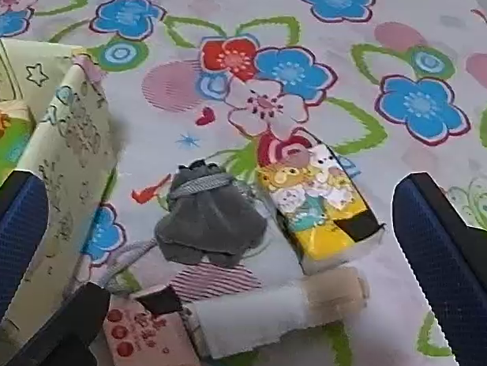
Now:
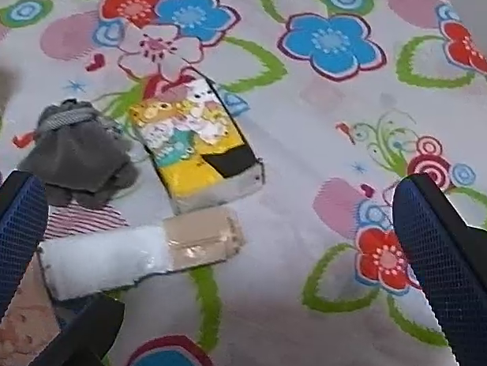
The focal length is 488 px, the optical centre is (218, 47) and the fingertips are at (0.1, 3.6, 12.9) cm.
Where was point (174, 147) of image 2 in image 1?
[308, 212]
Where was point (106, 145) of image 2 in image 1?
[247, 211]
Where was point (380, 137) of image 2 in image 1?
[472, 201]
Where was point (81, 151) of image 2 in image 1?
[224, 217]
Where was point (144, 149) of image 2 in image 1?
[273, 211]
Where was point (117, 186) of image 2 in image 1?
[249, 246]
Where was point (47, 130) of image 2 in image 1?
[186, 195]
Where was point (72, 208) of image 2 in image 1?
[204, 266]
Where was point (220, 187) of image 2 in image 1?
[350, 250]
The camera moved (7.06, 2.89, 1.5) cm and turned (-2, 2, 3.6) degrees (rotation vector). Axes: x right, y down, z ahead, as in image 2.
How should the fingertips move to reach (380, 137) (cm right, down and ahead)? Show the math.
In image 1: (472, 201)
Lens distortion: too large to triangulate
Estimated depth ≈ 28.6 cm
Right of the camera ≈ 10.0 cm
Down from the camera ≈ 5.6 cm
Offset = (right, down, depth) − fingertips = (10.0, 5.6, 28.6) − (0.1, 3.6, 12.9) = (9.9, 2.0, 15.7) cm
Would the fingertips close on that exact spot? no
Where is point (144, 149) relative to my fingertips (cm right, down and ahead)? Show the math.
In image 1: (273, 211)
Lens distortion: small
Without the rotation = (273, 211) rotated by (2, -2, -3.6) degrees = (265, 189)
Shift in x = 265 − 144 = 121 px
Pixels from centre = 265 − 218 = 47 px
Depth = (focal length × move right − pixels from centre × move ahead) / shift = (488 × 7.06 − 47 × 1.5) / 121 = (3445.28 − 70.5) / 121 = 3374.78 / 121 = 27.9 cm
Right of the camera ≈ -4.4 cm
Down from the camera ≈ 6.0 cm
Offset = (right, down, depth) − fingertips = (-4.4, 6.0, 27.9) − (0.1, 3.6, 12.9) = (-4.5, 2.4, 15.0) cm
Would the fingertips close on that exact spot? no
